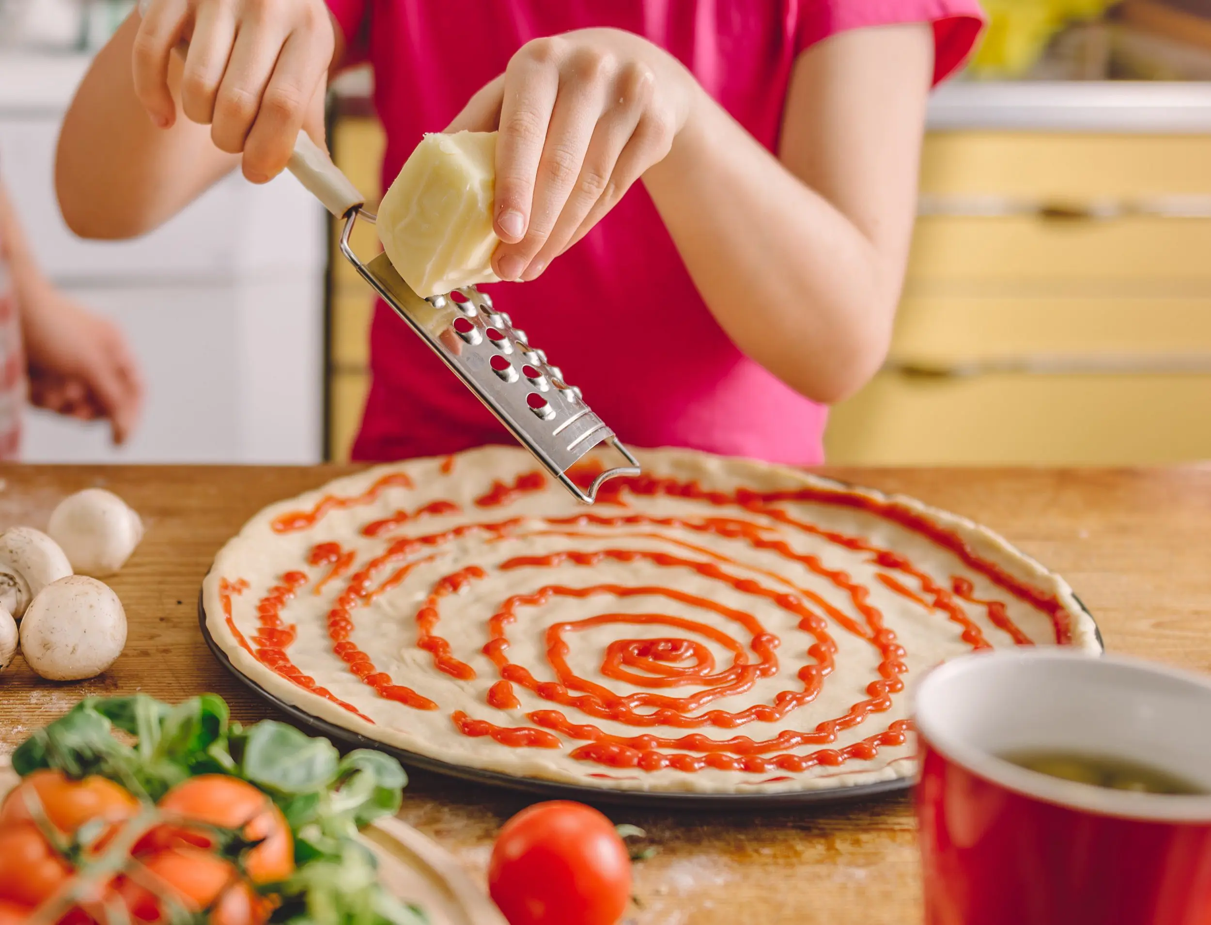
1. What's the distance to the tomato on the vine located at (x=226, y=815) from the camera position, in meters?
0.506 m
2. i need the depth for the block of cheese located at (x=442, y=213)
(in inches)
27.7 in
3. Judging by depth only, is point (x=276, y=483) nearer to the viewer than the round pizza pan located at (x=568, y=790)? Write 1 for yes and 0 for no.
0
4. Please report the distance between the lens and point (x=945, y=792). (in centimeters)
50.4 cm
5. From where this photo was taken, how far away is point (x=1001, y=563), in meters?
0.858 m
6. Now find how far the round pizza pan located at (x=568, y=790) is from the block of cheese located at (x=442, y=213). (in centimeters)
21.8 cm
